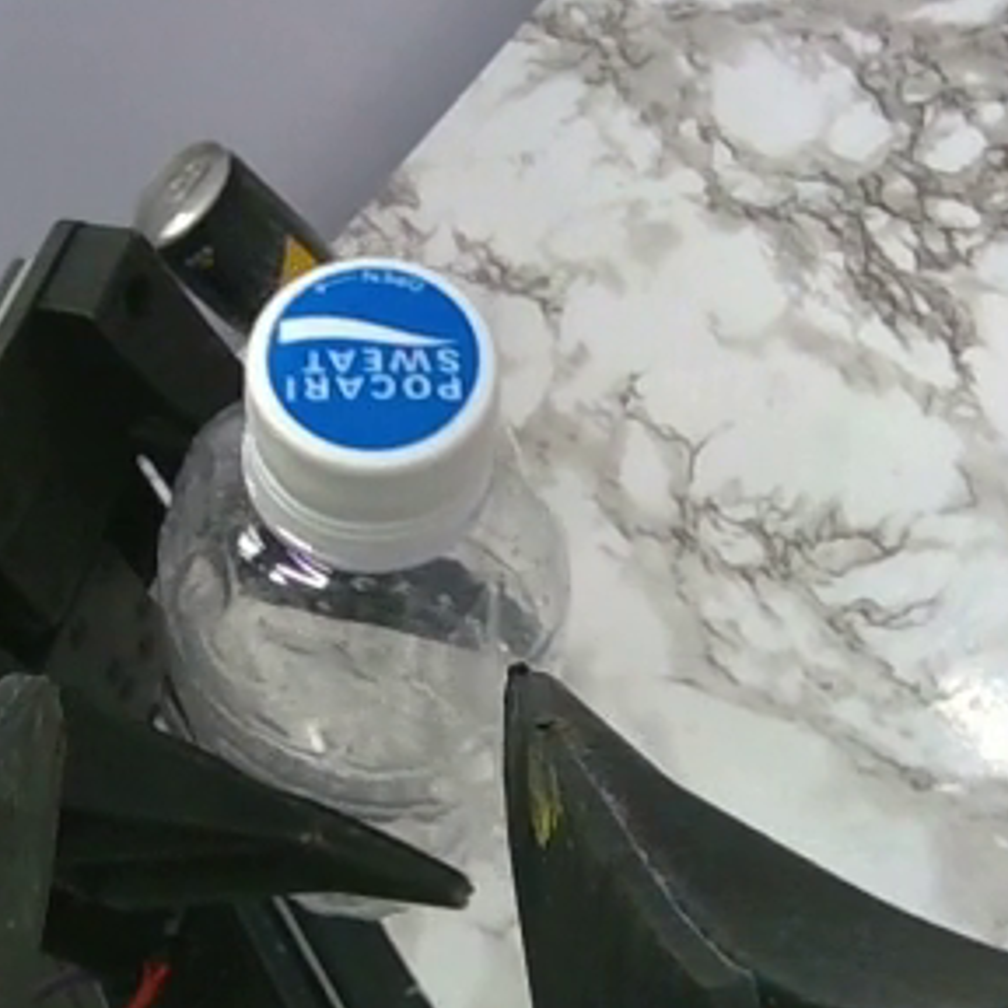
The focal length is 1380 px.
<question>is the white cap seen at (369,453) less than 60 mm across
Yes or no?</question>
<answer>yes</answer>
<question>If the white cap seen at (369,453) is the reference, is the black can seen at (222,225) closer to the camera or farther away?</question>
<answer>farther</answer>
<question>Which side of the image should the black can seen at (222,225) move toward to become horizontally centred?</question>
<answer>right</answer>
